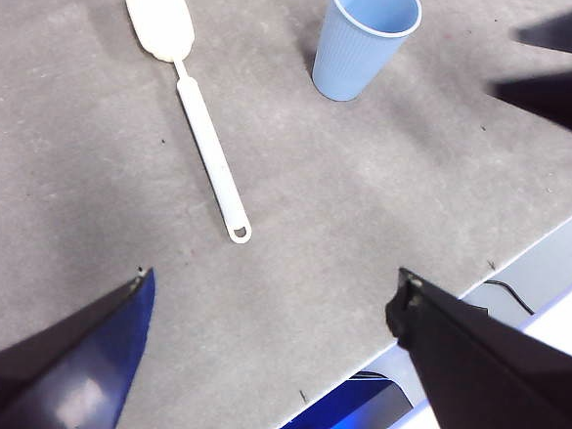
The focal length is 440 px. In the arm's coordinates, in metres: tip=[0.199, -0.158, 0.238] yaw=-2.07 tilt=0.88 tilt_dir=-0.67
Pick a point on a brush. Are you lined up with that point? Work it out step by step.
Brush: pixel (192, 97)
Going straight down, the gripper lands at: (216, 380)
Offset right in the picture ≈ -0.039 m
Offset up in the picture ≈ 0.238 m
Picture right, in the arm's axes = (cos(yaw), sin(yaw)) = (cos(-2.07), sin(-2.07)) = (-0.479, -0.878)
Picture up, in the arm's axes = (-sin(yaw), cos(yaw)) = (0.878, -0.479)
Move = offset right × picture right + offset up × picture up = -0.039 × (-0.479, -0.878) + 0.238 × (0.878, -0.479) = (0.228, -0.080) m
Target = tip + move = (0.199, -0.158) + (0.228, -0.080) = (0.427, -0.238) m
Length of the move = √(0.228² + (-0.080)²) = 0.242 m
Lined up (within 0.02 m)? 0.242 ≥ 0.02, so no
